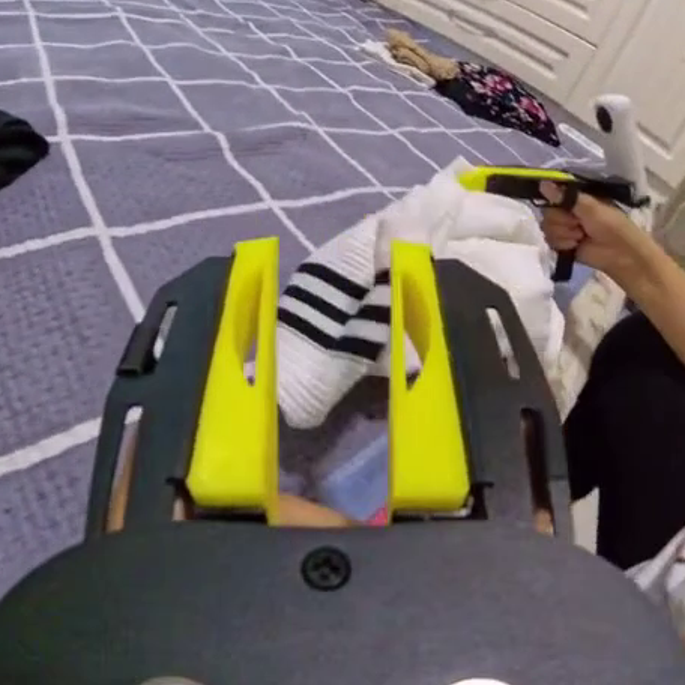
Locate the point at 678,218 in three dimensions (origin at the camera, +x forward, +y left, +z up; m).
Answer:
(1.021, -1.035, 0.316)

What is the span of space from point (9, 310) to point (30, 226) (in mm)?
77

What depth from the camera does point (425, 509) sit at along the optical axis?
7.0cm

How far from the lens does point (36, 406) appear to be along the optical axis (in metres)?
0.186

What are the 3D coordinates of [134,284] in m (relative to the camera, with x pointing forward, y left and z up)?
(0.256, 0.136, 0.033)

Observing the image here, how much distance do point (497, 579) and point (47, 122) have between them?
458 millimetres

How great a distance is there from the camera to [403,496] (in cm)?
6.9

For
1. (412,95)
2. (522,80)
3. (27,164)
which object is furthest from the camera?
(522,80)

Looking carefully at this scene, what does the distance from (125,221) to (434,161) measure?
0.482 metres

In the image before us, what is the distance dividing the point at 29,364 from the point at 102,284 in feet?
0.238

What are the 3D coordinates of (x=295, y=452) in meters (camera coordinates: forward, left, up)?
(0.234, 0.026, -0.062)

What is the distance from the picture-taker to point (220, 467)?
0.070 m

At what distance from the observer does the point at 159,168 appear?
13.34 inches

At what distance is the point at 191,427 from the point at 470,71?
1219 millimetres

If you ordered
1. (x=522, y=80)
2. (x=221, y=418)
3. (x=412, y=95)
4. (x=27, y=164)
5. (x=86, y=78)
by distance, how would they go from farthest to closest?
(x=522, y=80), (x=412, y=95), (x=86, y=78), (x=27, y=164), (x=221, y=418)

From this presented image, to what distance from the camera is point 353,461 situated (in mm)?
244

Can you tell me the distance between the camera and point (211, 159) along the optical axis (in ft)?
1.245

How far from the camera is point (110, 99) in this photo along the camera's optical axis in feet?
1.220

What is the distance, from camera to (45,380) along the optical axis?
195mm

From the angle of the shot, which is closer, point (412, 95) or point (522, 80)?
point (412, 95)

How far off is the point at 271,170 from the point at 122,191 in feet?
0.535

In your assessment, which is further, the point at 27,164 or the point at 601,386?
the point at 601,386

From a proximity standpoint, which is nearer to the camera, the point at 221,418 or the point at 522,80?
the point at 221,418
